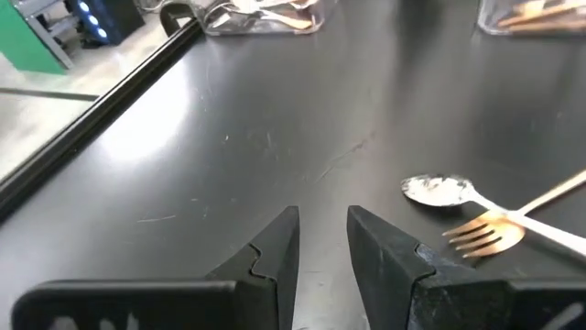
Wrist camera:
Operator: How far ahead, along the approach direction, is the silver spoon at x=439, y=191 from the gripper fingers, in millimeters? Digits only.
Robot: 111
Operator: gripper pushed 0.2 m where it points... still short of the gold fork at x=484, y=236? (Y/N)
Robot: N
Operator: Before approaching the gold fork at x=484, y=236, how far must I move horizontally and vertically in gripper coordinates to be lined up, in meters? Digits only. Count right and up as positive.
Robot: (0.119, -0.058)
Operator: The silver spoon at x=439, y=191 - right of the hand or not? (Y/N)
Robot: Y
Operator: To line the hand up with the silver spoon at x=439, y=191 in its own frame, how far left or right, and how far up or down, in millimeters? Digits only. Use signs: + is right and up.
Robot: (100, -39)
